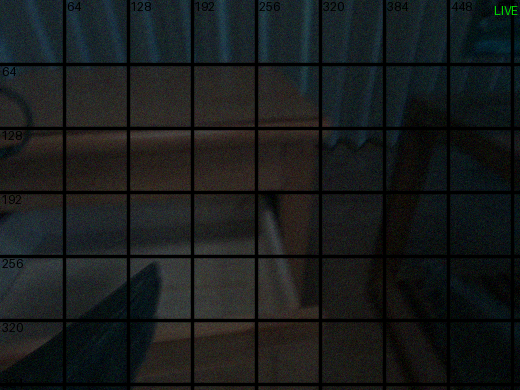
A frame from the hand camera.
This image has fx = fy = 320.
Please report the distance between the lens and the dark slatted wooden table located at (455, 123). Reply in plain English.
The z-distance from the camera to the dark slatted wooden table located at (455, 123) is 433 mm.
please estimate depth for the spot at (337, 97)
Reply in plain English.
The distance between the lens and the spot at (337, 97) is 1442 mm.
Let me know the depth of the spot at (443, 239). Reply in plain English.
In camera coordinates, the spot at (443, 239) has a depth of 991 mm.
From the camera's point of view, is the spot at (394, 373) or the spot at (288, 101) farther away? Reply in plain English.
Of the spot at (288, 101) and the spot at (394, 373), the more remote from the camera is the spot at (394, 373).
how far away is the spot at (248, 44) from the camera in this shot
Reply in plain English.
The camera sees the spot at (248, 44) at a depth of 1287 mm.
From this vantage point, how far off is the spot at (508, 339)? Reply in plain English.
The spot at (508, 339) lies at roughly 69 mm from the camera.
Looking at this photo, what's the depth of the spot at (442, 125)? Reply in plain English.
The spot at (442, 125) has a depth from the camera of 461 mm.
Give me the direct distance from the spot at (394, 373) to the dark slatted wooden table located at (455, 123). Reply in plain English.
Measured point to point, the spot at (394, 373) and the dark slatted wooden table located at (455, 123) are 484 mm apart.
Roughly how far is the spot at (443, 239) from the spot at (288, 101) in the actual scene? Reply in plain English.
In the real scene, the spot at (443, 239) and the spot at (288, 101) are separated by 819 mm, point to point.
